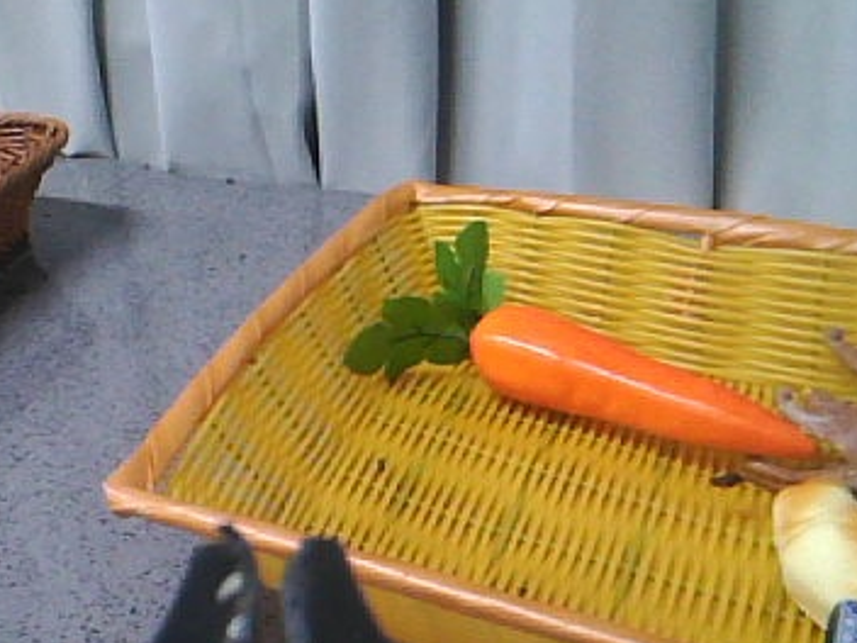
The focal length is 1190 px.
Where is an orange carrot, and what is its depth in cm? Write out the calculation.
Pixel: (546, 361)
Edge pixels: (474, 331), (788, 457)
Apparent span = sqrt((788 - 474)^2 + (457 - 331)^2) = 338 px
Actual span: about 13.3 cm
Distance from the camera = focal length * actual span / apparent span = 1190 * 13.3 / 338 = 46.8 cm
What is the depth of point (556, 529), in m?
0.450
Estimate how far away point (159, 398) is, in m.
0.569
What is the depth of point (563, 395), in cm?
49.7
